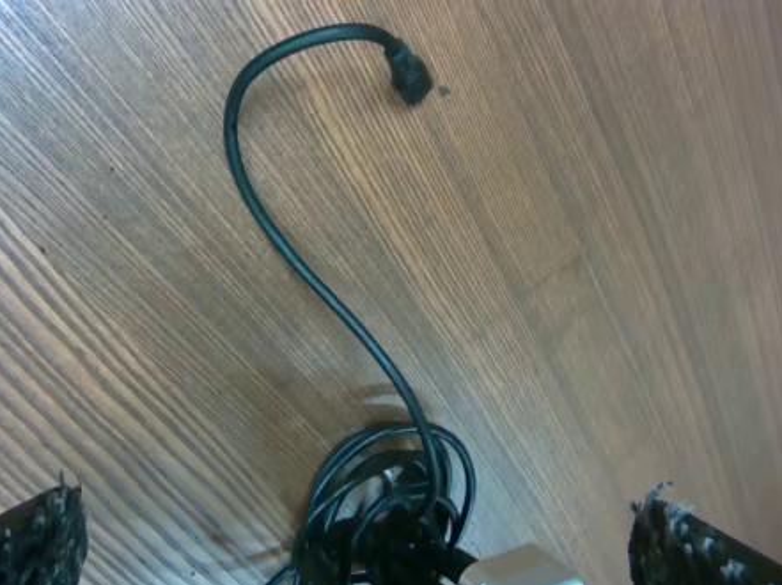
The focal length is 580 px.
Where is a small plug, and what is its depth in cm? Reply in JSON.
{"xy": [406, 64], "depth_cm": 26.4}
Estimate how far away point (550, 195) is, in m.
0.32
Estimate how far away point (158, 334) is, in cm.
25.3
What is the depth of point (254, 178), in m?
0.25
